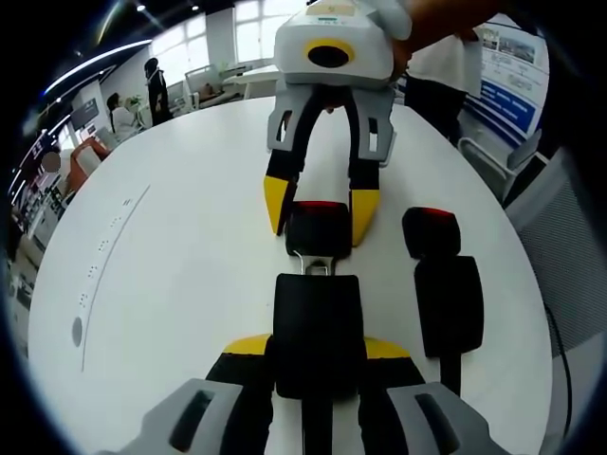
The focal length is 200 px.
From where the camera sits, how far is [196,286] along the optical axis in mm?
145

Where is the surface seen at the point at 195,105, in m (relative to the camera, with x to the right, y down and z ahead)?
(-1.396, -1.674, 1.658)

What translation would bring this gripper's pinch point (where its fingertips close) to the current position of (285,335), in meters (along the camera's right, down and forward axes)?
(-0.019, -0.010, -0.014)

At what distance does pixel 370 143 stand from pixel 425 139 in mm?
298

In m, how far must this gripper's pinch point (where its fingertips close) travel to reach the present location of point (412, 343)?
0.07

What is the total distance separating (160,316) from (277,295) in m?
0.11

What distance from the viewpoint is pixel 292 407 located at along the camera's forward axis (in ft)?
0.32

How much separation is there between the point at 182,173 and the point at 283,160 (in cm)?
20.5

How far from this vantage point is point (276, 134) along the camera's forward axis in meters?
0.14

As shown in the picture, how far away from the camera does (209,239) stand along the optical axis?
0.568 feet

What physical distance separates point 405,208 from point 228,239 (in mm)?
182

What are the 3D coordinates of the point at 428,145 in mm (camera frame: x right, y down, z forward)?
(221, -194, 307)

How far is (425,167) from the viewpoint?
25.5 centimetres

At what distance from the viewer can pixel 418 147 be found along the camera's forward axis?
29.6 centimetres

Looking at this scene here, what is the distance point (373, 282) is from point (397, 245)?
0.05 meters

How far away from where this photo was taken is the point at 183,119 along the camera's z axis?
45.9cm

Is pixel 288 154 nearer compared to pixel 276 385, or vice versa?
pixel 276 385

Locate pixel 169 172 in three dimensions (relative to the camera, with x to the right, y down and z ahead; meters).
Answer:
(-0.239, -0.123, 0.255)

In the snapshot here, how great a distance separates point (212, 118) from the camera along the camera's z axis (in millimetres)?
406

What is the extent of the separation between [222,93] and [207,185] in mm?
2741

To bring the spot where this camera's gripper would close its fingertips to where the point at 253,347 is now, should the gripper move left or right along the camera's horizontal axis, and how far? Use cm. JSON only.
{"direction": "left", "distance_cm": 3.4}

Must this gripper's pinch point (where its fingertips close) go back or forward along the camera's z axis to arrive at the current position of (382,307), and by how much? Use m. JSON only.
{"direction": "forward", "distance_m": 0.022}

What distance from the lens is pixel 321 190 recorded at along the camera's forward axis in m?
0.21

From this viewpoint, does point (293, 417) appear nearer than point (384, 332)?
Yes

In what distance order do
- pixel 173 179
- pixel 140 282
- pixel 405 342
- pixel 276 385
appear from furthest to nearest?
1. pixel 173 179
2. pixel 140 282
3. pixel 405 342
4. pixel 276 385

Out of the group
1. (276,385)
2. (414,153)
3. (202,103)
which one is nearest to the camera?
(276,385)
